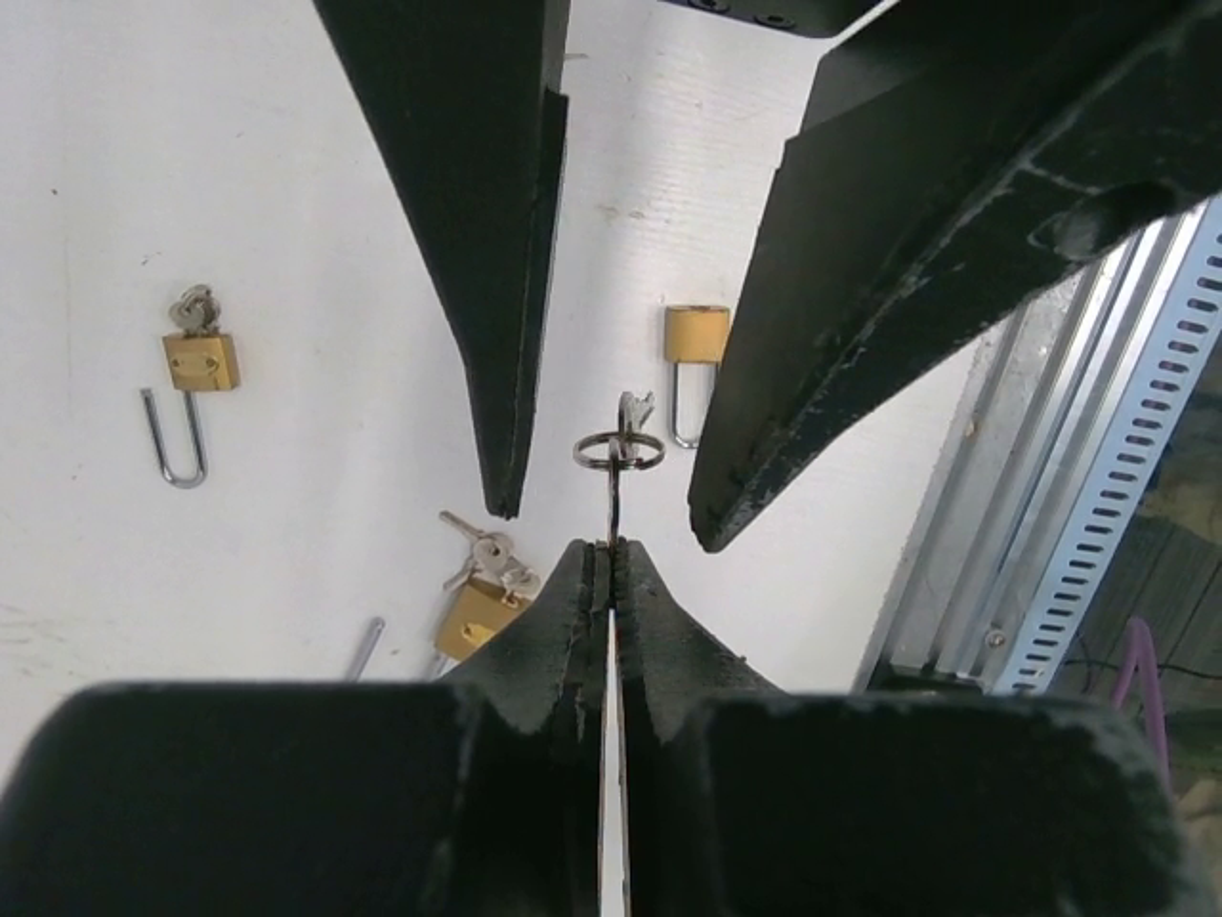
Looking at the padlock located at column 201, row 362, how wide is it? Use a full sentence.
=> The padlock located at column 201, row 362 has a width of 3.1 centimeters.
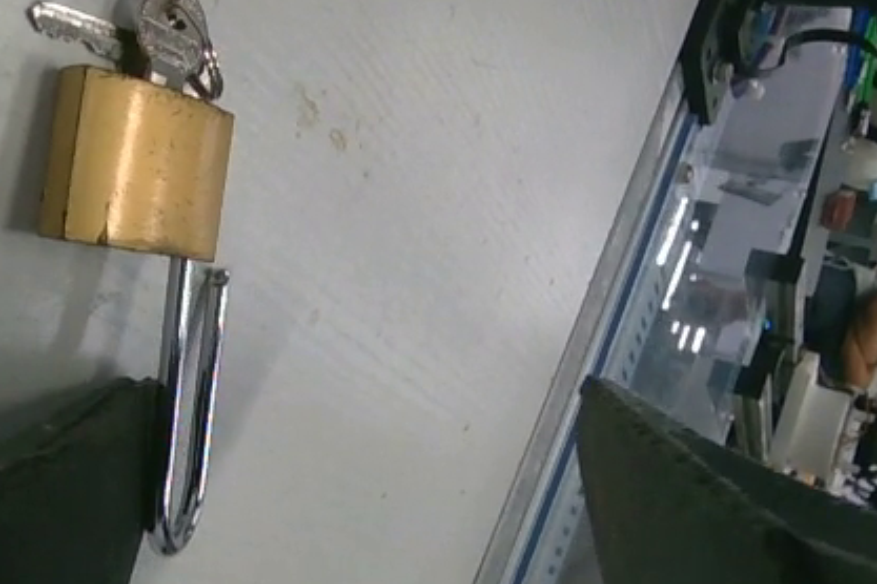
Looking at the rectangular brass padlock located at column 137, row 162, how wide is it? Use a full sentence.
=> The rectangular brass padlock located at column 137, row 162 has a width of 2.8 centimeters.
